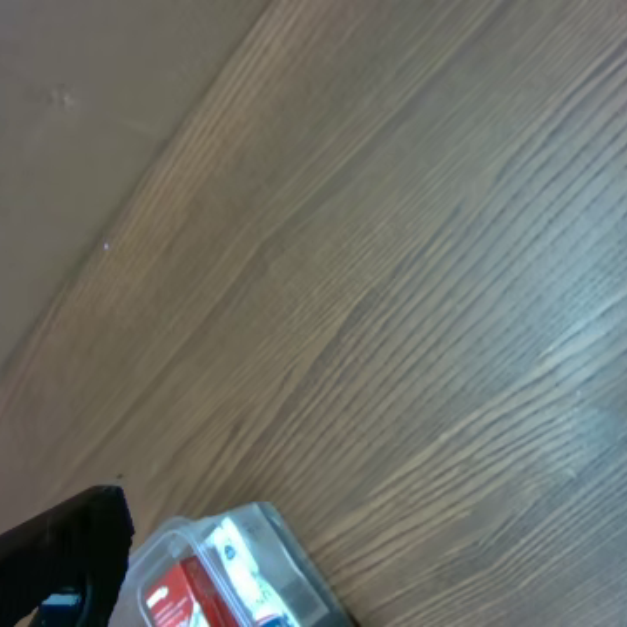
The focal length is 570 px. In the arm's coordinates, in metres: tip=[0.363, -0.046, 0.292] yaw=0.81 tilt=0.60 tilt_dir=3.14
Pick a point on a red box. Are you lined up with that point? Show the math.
Red box: pixel (183, 600)
Going straight down, the gripper lands at: (588, 364)
Error right in the image ≈ -0.284 m
Error up in the image ≈ -0.189 m
Image right, in the arm's axes = (cos(yaw), sin(yaw)) = (cos(0.81), sin(0.81)) = (0.689, 0.724)
Image up, in the arm's axes = (-sin(yaw), cos(yaw)) = (-0.724, 0.689)
Move = error right * image right + error up * image up = -0.284 * (0.689, 0.724) + (-0.189) * (-0.724, 0.689) = (-0.059, -0.336) m
Target = tip + move = (0.363, -0.046) + (-0.059, -0.336) = (0.304, -0.382) m
Length of the move = sqrt((-0.059)^2 + (-0.336)^2) = 0.341 m
Lined up (within 0.02 m)? 0.341 >= 0.02, so no
